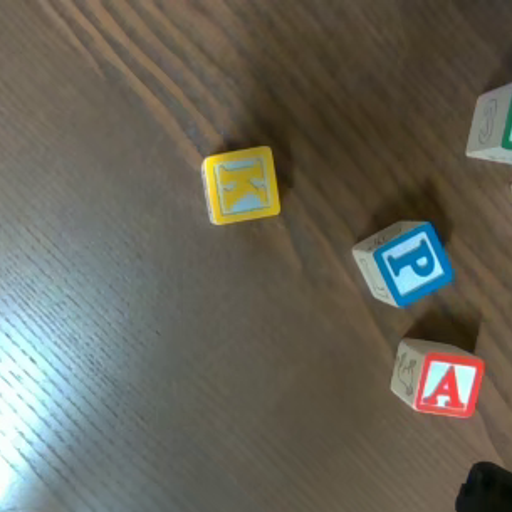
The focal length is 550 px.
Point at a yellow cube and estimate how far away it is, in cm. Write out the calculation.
Position in the image: (237, 173)
Endpoints: (206, 191), (275, 180)
Apparent size = √((275 - 206)² + (191 - 180)²) = 70 px
True size ≈ 3.1 cm
Depth = focal length × true size / apparent size = 550 × 3.1 / 70 = 24.4 cm
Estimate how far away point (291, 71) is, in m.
0.261
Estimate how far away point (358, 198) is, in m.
0.271
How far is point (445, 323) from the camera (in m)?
0.282
